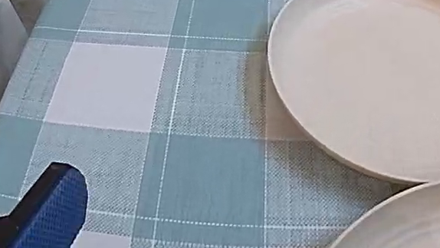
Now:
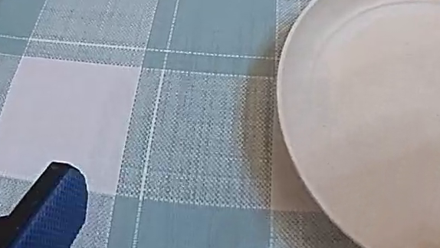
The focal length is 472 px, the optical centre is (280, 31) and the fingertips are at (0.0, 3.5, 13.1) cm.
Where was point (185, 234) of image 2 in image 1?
[202, 157]
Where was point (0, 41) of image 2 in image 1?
[54, 32]
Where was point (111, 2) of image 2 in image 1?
[142, 4]
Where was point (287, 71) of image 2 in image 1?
[276, 43]
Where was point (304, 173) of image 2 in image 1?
[290, 113]
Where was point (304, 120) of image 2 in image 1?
[289, 78]
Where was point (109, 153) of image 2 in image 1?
[144, 105]
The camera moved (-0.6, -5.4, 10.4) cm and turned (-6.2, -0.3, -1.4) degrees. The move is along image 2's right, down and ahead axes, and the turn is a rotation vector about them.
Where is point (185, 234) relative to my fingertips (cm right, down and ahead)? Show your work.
Same point in image 1: (202, 157)
Lens distortion: too large to triangulate
Estimated depth ~ 22.7 cm
Right of the camera ~ -5.0 cm
Down from the camera ~ 10.6 cm
From the fingertips = (right, down, depth) - fingertips = (-5.0, 10.6, 22.7) - (0.0, 3.5, 13.1) = (-5.0, 7.1, 9.6) cm
Between the fingers? no
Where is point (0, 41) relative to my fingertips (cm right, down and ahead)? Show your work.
Same point in image 1: (54, 32)
Lens distortion: significant, but it mostly cancels in the depth
Corrected for the turn = (54, 32) rotated by (6.2, 0.3, 1.4) degrees = (56, -25)
Shift in y = -25 - 41 = -66 px
Pixels from centre = -25 - 31 = -56 px
Depth = (focal length * move down - pixels from centre * move ahead) / shift = (472 * (-5.4) - (-56) * 10.4) / (-66) = (-2548.8 - (-582.4)) / (-66) = -1966.4 / (-66) = 29.8 cm
Right of the camera ~ -20.3 cm
Down from the camera ~ 0.7 cm
From the fingertips = (right, down, depth) - fingertips = (-20.3, 0.7, 29.8) - (0.0, 3.5, 13.1) = (-20.3, -2.8, 16.7) cm
Between the fingers? no
